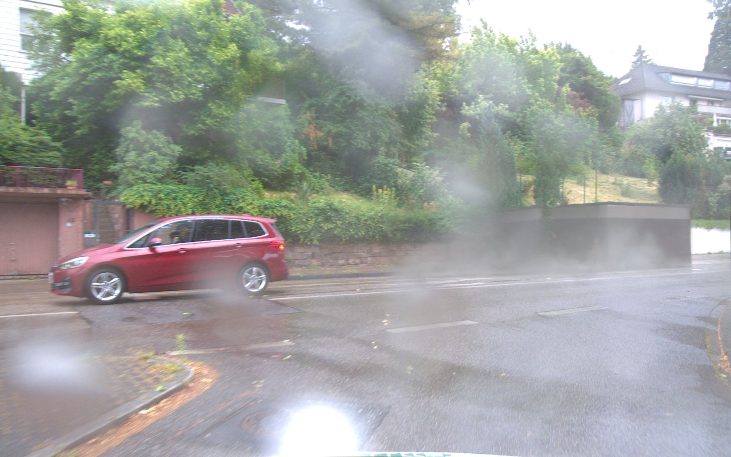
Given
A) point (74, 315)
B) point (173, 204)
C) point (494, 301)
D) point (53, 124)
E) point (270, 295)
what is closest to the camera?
point (74, 315)

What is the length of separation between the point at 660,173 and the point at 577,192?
6.00 metres

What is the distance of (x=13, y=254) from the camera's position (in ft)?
56.5

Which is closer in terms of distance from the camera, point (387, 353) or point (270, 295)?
point (387, 353)

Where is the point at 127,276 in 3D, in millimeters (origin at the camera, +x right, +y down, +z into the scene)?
(-4393, 887, 11068)

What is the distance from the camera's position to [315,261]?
21.7 metres

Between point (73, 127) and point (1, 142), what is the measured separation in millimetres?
4092

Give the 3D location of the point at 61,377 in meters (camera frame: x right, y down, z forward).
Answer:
(-2.83, 1.33, 5.62)

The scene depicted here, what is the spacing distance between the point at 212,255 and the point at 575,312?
6759 mm

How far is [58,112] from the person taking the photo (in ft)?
74.3

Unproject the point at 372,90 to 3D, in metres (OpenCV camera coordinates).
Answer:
(0.06, -5.63, 27.13)

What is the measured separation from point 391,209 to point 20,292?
12412mm

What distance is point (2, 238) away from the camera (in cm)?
1711

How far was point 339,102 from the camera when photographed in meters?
27.1

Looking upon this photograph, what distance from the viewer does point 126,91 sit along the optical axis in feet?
64.3

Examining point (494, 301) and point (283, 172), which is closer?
point (494, 301)

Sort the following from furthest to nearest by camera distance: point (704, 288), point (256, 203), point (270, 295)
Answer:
point (256, 203) > point (704, 288) > point (270, 295)

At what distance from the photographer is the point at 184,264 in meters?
11.7

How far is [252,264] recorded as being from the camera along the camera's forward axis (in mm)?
12484

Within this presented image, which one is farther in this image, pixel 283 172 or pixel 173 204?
pixel 283 172

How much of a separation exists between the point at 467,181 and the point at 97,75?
17849 mm

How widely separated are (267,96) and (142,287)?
1818 centimetres

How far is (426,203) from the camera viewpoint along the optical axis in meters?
25.0
